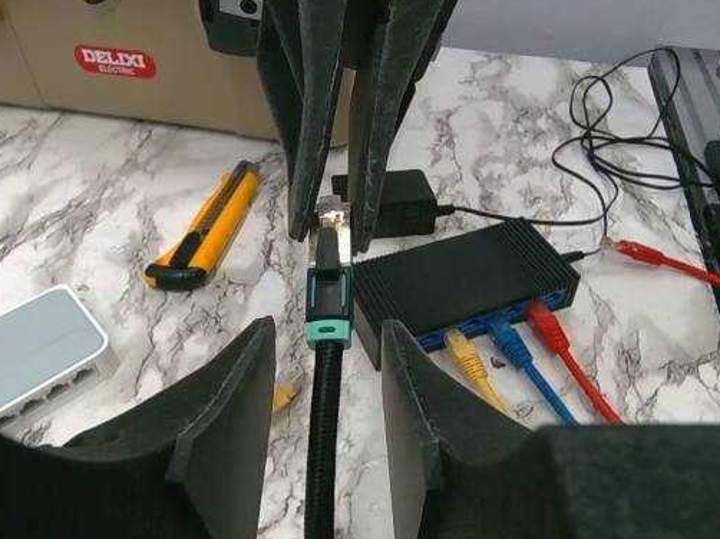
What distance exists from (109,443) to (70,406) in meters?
0.282

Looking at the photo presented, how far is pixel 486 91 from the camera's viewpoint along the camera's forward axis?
1.931 ft

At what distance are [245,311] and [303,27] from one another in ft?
0.810

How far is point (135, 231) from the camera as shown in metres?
0.421

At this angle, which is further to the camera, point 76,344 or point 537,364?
point 537,364

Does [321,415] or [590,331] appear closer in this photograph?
[321,415]

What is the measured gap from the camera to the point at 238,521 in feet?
0.345

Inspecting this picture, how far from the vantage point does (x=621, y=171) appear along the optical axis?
0.460m

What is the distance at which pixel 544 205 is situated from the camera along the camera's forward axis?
1.471 ft

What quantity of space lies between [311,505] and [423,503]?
6.6 cm

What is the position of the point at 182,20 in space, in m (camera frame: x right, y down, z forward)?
(-0.138, -0.194, 0.432)

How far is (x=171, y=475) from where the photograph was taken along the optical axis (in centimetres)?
6.7

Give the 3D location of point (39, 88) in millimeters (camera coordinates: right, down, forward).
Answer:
(-305, -173, 524)

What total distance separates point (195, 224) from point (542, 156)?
30.4 cm

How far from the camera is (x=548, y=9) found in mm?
648

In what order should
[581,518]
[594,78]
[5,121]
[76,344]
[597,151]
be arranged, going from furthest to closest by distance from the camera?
[594,78] > [5,121] > [597,151] > [76,344] > [581,518]

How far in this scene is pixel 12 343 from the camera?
0.317 meters

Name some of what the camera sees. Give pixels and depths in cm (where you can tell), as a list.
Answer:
- marble table [35,198]: 45.0 cm
- switch [471,281]: 34.8 cm
- black cable [321,486]
- plug [327,303]: 14.3 cm
